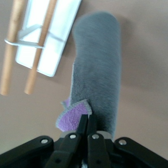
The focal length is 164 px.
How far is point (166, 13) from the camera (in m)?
0.35
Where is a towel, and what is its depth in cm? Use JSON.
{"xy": [99, 67], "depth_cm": 18.3}
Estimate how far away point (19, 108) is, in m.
0.51
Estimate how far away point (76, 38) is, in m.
0.20
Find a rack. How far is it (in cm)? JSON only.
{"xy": [61, 12], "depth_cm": 36.8}
